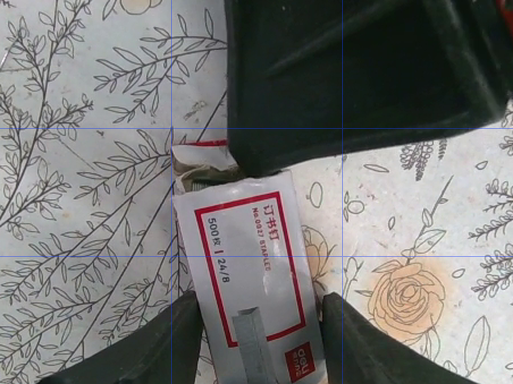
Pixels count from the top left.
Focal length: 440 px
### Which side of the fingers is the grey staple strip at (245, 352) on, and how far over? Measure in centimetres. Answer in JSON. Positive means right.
{"right_cm": -0.4}

